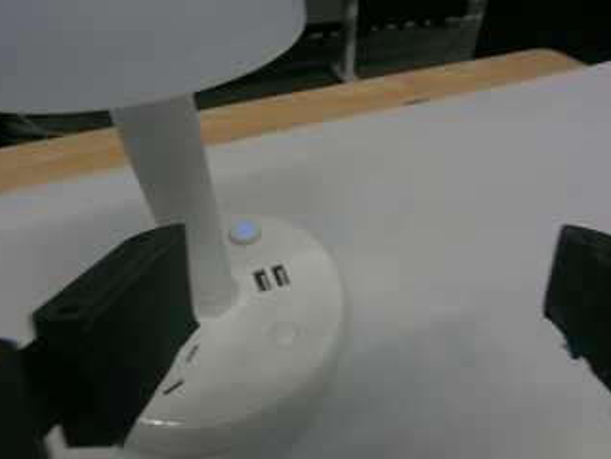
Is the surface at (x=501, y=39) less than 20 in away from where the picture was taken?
no
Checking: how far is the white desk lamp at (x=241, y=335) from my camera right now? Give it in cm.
17.2
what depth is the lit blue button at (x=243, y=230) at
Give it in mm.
212
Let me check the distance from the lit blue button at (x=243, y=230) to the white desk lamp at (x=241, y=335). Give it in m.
0.059
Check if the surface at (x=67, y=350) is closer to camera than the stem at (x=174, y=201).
yes
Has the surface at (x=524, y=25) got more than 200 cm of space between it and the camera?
no
